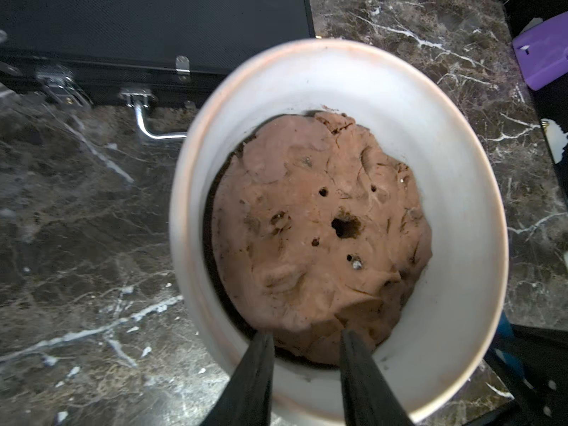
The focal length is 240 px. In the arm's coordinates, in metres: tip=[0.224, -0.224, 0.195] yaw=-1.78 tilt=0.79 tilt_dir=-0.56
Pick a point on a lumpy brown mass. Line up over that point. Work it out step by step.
Lumpy brown mass: at (322, 252)
Going straight down, the gripper lands at: (273, 316)
Error right in the image ≈ 0.034 m
Error up in the image ≈ 0.039 m
Image right, in the arm's axes = (cos(yaw), sin(yaw)) = (cos(-1.78), sin(-1.78)) = (-0.208, -0.978)
Image up, in the arm's axes = (-sin(yaw), cos(yaw)) = (0.978, -0.208)
Move = error right · image right + error up · image up = 0.034 · (-0.208, -0.978) + 0.039 · (0.978, -0.208) = (0.031, -0.041) m
New position = tip + move = (0.224, -0.224) + (0.031, -0.041) = (0.255, -0.265) m
Length of the move = √(0.031² + (-0.041)²) = 0.051 m
Lined up to begin with (within 0.02 m)? 0.051 ≥ 0.02, so no
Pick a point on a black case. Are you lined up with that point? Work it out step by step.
Black case: at (170, 48)
Going straight down, the gripper lands at: (273, 316)
Error right in the image ≈ -0.096 m
Error up in the image ≈ 0.222 m
Image right, in the arm's axes = (cos(yaw), sin(yaw)) = (cos(-1.78), sin(-1.78)) = (-0.208, -0.978)
Image up, in the arm's axes = (-sin(yaw), cos(yaw)) = (0.978, -0.208)
Move = error right · image right + error up · image up = -0.096 · (-0.208, -0.978) + 0.222 · (0.978, -0.208) = (0.237, 0.048) m
New position = tip + move = (0.224, -0.224) + (0.237, 0.048) = (0.461, -0.176) m
Length of the move = √(0.237² + 0.048²) = 0.242 m
Lined up (within 0.02 m)? 0.242 ≥ 0.02, so no
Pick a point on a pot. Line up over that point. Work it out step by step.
Pot: at (341, 76)
Going straight down, the gripper lands at: (273, 316)
Error right in the image ≈ 0.035 m
Error up in the image ≈ 0.149 m
Image right, in the arm's axes = (cos(yaw), sin(yaw)) = (cos(-1.78), sin(-1.78)) = (-0.208, -0.978)
Image up, in the arm's axes = (-sin(yaw), cos(yaw)) = (0.978, -0.208)
Move = error right · image right + error up · image up = 0.035 · (-0.208, -0.978) + 0.149 · (0.978, -0.208) = (0.138, -0.065) m
New position = tip + move = (0.224, -0.224) + (0.138, -0.065) = (0.362, -0.289) m
Length of the move = √(0.138² + (-0.065)²) = 0.153 m
Lined up to begin with (within 0.02 m)? 0.153 ≥ 0.02, so no
